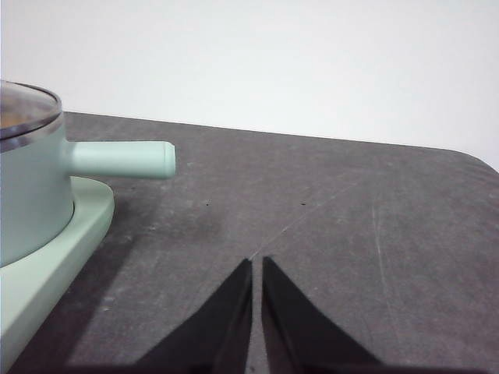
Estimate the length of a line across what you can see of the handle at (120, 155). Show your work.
Actual span ≈ 2.7 cm
Opposite edges: (120, 142), (120, 176)
Apparent span = 176 - 142 = 34 px
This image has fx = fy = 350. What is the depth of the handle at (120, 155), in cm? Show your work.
Depth = focal length × actual span / apparent span = 350 × 2.7 / 34 = 27.8 cm
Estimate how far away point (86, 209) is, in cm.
30.7
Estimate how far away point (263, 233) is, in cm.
39.9
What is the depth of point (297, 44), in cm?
65.2
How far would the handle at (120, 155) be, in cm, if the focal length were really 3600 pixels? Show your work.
Depth = focal length × actual span / apparent span = 3600 × 2.7 / 34 = 285.9 cm
